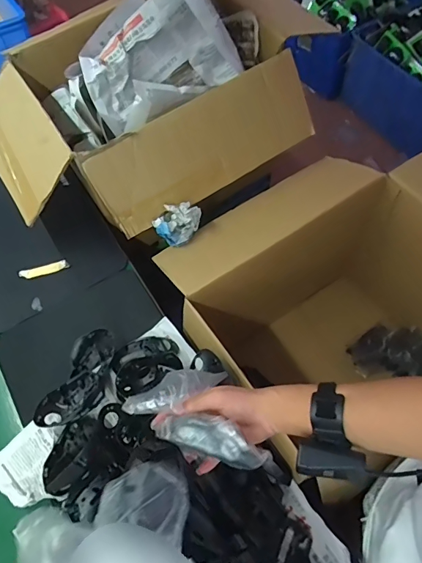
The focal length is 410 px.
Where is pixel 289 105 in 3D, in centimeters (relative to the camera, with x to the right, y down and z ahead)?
(16.3, -36.7, 85.1)

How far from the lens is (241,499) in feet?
1.943

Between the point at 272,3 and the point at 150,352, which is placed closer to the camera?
the point at 150,352

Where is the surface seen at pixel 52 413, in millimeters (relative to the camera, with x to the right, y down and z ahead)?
(-264, 219, 678)

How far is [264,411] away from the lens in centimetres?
48.8

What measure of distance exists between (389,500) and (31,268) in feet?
2.455

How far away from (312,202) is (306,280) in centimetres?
27.9

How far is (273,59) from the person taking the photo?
80.3 cm

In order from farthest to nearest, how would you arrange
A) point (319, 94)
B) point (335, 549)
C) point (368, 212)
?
point (319, 94)
point (368, 212)
point (335, 549)

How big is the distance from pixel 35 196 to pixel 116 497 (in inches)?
24.20

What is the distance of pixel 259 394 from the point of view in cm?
49.1

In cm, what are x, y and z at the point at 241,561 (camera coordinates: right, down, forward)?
(3.9, 36.0, 52.5)

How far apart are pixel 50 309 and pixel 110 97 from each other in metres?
0.473

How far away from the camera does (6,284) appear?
0.819 meters

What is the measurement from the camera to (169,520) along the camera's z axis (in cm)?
37.5

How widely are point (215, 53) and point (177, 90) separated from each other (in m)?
0.125

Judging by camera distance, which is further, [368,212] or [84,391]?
[368,212]

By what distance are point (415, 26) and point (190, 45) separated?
4.159 feet

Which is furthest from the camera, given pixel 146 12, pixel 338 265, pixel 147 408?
pixel 338 265

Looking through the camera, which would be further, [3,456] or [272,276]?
[272,276]

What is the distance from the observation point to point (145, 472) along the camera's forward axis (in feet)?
1.347

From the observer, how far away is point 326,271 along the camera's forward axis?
1.049 metres

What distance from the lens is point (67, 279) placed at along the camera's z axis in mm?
837
